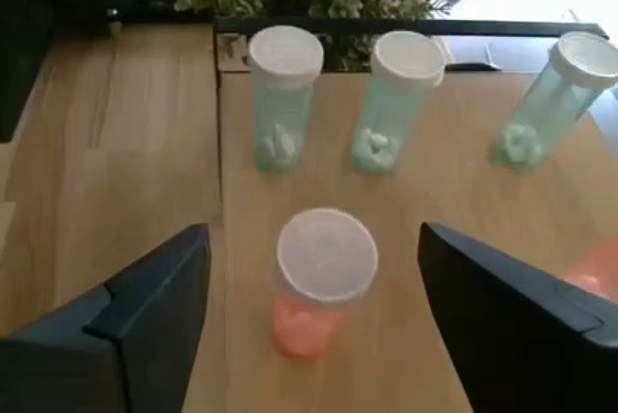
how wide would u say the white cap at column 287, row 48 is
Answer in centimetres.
About 2.6 cm
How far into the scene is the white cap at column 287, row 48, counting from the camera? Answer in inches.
About 6.5 in
